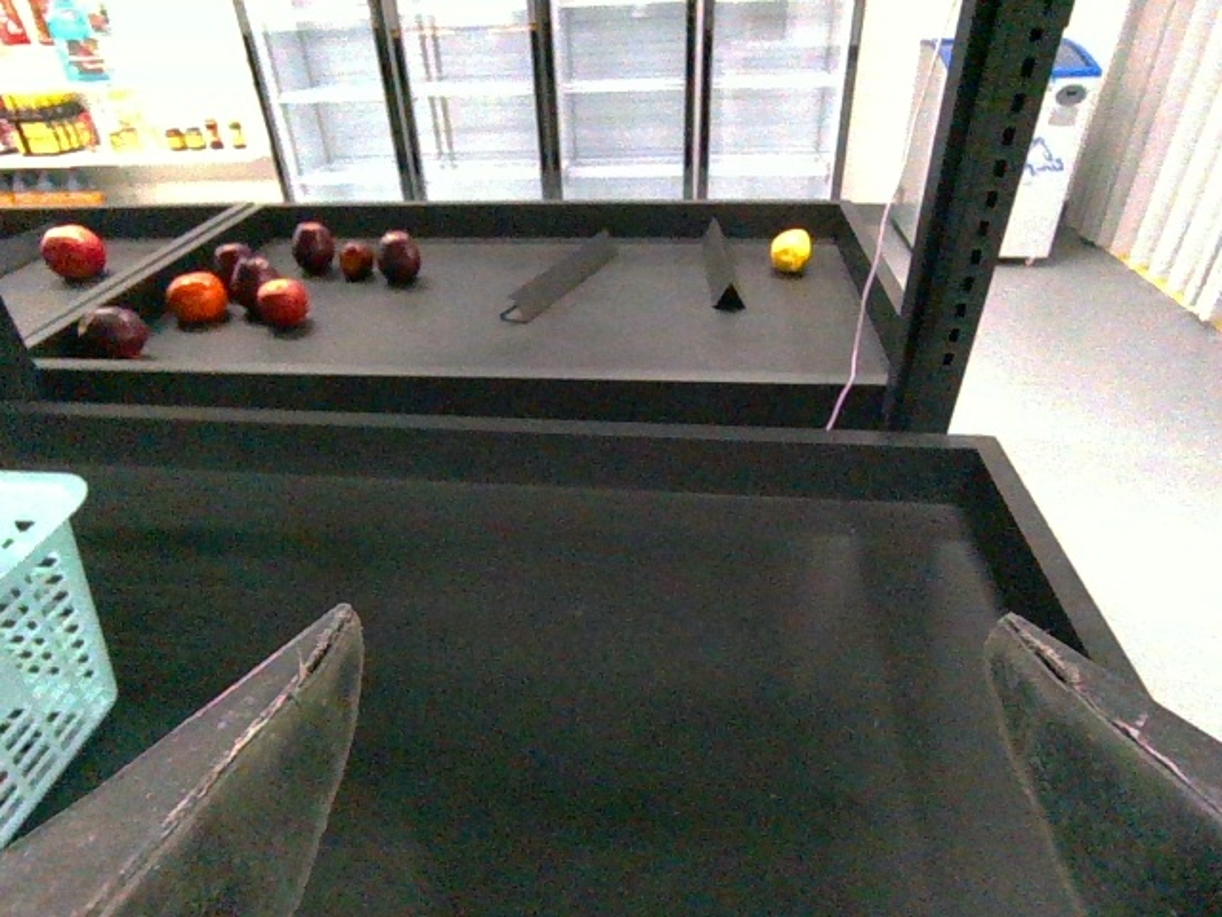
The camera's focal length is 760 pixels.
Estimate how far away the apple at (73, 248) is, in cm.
146.5
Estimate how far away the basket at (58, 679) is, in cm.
52.3
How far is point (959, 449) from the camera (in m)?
0.752
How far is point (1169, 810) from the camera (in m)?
0.071
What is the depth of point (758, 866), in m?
0.478
